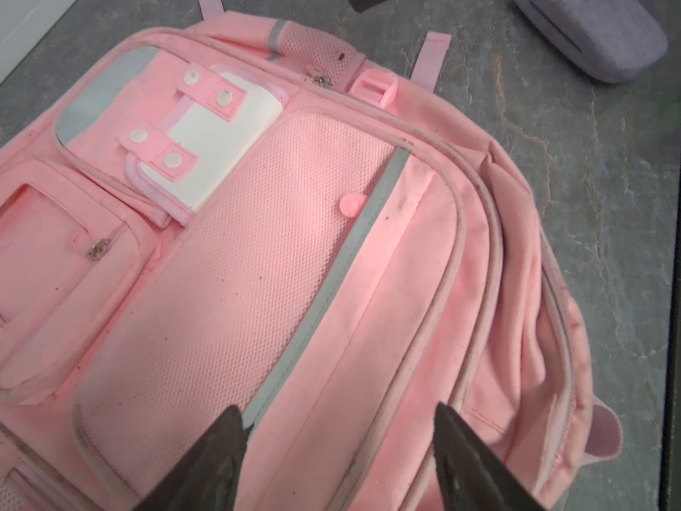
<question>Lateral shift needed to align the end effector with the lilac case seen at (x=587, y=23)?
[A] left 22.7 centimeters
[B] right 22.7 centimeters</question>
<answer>[B]</answer>
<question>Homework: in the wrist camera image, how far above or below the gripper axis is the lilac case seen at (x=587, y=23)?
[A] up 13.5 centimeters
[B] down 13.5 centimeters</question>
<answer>[A]</answer>
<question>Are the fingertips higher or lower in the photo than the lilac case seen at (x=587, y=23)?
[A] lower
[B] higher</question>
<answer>[A]</answer>
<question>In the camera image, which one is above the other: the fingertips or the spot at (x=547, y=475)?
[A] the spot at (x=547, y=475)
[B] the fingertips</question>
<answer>[B]</answer>
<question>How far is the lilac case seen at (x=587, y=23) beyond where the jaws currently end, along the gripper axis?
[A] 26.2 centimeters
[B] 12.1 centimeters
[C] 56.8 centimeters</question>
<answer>[A]</answer>
